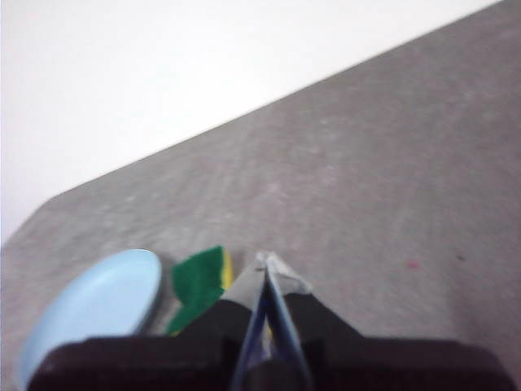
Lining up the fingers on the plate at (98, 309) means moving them 22cm to the left and 24cm down.
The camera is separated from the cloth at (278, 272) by 11cm.
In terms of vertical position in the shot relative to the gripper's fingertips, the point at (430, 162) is further up.
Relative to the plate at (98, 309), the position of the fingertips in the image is higher.
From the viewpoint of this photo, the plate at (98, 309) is 48cm away.
